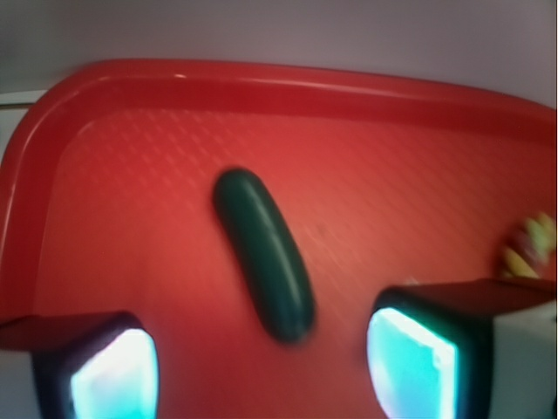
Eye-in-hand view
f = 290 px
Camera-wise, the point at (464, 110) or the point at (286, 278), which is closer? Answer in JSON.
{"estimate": "point at (286, 278)"}

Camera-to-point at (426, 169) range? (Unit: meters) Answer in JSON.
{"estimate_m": 0.143}

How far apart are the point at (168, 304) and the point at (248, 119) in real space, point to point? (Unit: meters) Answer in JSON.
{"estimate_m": 0.093}

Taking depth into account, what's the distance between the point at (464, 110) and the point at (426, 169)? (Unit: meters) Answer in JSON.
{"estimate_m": 0.038}

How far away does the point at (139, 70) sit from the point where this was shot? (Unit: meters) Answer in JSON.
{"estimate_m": 0.128}

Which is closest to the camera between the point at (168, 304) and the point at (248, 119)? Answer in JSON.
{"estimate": "point at (168, 304)"}

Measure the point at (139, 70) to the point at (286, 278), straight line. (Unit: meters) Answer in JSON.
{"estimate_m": 0.114}

